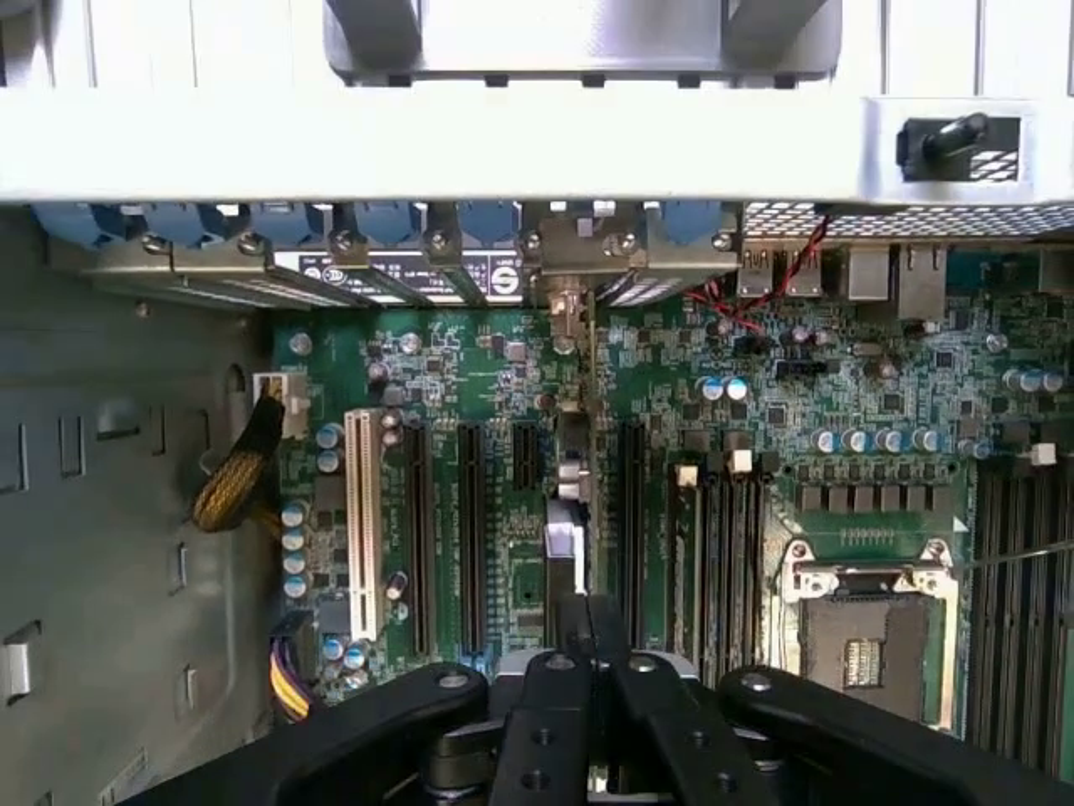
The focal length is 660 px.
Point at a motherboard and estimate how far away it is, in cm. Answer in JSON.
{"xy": [774, 496], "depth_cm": 25.8}
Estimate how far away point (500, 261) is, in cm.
15.4
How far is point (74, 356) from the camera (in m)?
0.151
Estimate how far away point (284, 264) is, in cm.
14.9
